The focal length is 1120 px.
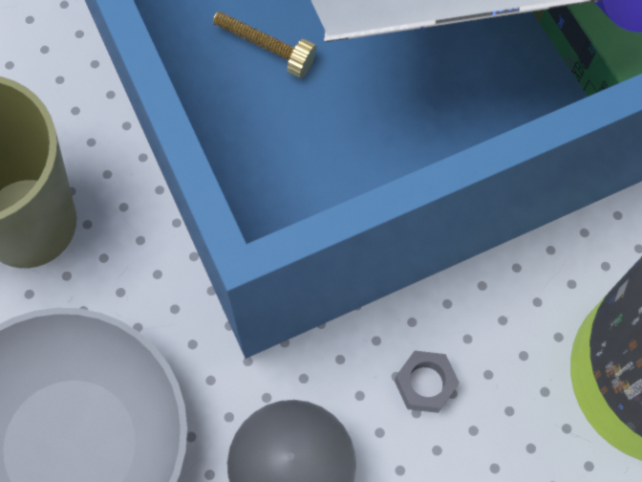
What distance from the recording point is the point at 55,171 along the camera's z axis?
0.474 meters

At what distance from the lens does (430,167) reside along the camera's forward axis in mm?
438

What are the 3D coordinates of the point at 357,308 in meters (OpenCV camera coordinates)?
(0.018, 0.033, 0.543)

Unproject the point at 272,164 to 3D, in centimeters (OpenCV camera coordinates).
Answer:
(-2.4, -3.9, 56.4)

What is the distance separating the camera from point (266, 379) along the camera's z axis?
0.533 meters

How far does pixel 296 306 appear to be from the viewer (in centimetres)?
48.8

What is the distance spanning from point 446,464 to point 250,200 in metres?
0.160

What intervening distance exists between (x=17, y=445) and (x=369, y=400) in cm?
16.4

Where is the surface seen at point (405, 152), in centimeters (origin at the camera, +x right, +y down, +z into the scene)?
(4.3, -4.5, 56.7)

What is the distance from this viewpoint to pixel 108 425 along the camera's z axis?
521 mm

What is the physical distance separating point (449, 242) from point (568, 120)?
0.087m

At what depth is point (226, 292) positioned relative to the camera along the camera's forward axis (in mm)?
428

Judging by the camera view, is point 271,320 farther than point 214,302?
No

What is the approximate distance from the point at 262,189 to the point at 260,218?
0.015 metres

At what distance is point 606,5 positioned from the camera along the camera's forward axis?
18.18 inches

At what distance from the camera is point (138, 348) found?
50.8 cm

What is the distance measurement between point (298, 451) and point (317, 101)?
19.3 centimetres

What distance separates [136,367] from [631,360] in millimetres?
221

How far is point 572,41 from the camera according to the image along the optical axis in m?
0.563
